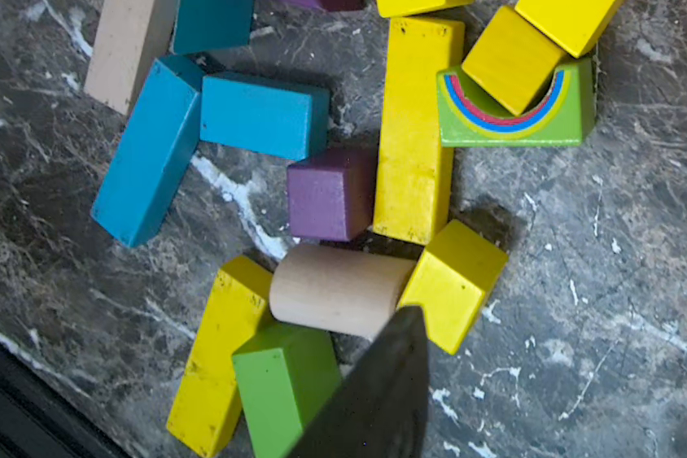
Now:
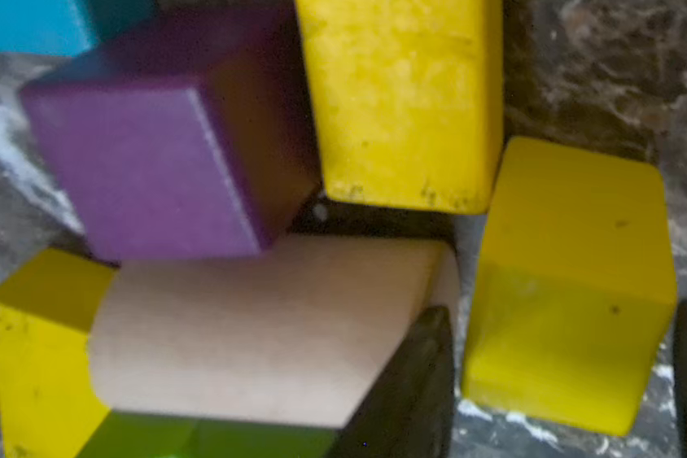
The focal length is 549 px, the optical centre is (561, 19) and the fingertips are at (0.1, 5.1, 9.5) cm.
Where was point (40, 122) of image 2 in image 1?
[290, 179]
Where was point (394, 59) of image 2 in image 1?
[407, 174]
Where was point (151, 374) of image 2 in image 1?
[294, 302]
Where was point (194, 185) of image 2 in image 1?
[332, 213]
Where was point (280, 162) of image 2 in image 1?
[361, 210]
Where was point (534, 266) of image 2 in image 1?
[442, 268]
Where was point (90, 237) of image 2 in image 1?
[265, 249]
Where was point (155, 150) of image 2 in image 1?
[321, 196]
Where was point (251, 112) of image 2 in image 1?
[357, 187]
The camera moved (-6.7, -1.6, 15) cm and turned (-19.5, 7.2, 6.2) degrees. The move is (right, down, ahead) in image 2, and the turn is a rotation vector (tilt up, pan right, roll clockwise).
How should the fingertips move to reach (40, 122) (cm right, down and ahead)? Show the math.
Same point in image 1: (290, 179)
Lens distortion: small
With the camera's turn undone = (290, 179) rotated by (19.5, -7.2, -6.2) degrees = (224, 25)
Parallax in x = 224 - 40 = 184 px
Pixels from centre = 224 - 561 = -337 px
Depth = (focal length × move right - pixels from centre × move ahead) / parallax = (549 × (-6.7) - (-337) × 15) / 184 = (-3678.3 - (-5055)) / 184 = 1376.7 / 184 = 7.5 cm
Right of the camera = (x - centre x) × depth / focal length = (40 - 561) × 7.5 / 549 = -7.1 cm
Down from the camera = (y - centre y) × depth / focal length = (122 - 19) × 7.5 / 549 = 1.4 cm
Offset = (right, down, depth) - fingertips = (-7.1, 1.4, 7.5) - (0.1, 5.1, 9.5) = (-7.2, -3.7, -2.0) cm
Between the fingers? no
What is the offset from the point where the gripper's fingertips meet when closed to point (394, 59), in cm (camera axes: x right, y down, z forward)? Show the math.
Same point in image 1: (407, 174)
Lens distortion: small, but non-square pixels can throw off triangulation
Depth ≈ 8.5 cm
Right of the camera = (x - centre x) × depth / focal length = (394 - 561) × 8.5 / 549 = -2.6 cm
Down from the camera = (y - centre y) × depth / focal length = (59 - 19) × 8.5 / 549 = 0.6 cm
Offset = (right, down, depth) - fingertips = (-2.6, 0.6, 8.5) - (0.1, 5.1, 9.5) = (-2.7, -4.5, -1.0) cm
Between the fingers? no
